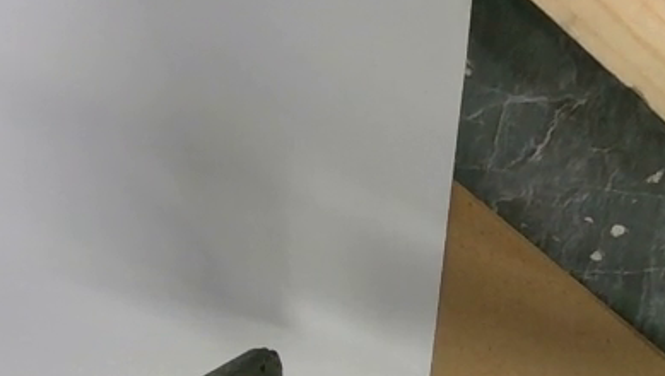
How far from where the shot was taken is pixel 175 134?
0.518 ft

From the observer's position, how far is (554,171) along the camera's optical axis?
141mm

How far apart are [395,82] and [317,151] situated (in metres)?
0.022

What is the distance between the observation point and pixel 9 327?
193 millimetres

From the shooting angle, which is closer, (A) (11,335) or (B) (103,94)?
(B) (103,94)

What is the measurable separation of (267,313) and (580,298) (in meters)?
0.070

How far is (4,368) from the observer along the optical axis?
0.658 feet

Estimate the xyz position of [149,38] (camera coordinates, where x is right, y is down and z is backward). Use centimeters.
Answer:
(-3.2, -2.7, -15.0)

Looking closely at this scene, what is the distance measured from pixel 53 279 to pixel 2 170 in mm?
27

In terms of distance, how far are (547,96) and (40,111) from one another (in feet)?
0.327

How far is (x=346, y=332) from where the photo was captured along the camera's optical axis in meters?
0.169

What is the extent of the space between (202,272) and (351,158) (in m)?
0.046

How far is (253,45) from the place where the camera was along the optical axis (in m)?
0.146

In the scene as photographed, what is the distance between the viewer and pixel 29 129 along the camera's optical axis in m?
0.166

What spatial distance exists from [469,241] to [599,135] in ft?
0.112

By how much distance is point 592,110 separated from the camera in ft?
0.441

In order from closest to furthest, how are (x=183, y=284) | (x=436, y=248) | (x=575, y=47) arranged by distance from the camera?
1. (x=575, y=47)
2. (x=436, y=248)
3. (x=183, y=284)

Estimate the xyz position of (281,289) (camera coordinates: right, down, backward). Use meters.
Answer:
(-0.011, 0.023, -0.168)

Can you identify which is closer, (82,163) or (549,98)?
(549,98)

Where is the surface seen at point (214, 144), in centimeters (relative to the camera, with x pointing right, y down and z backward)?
(-2.2, -0.8, -15.7)

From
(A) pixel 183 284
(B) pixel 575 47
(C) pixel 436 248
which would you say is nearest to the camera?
(B) pixel 575 47

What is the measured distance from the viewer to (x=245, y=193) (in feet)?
0.524
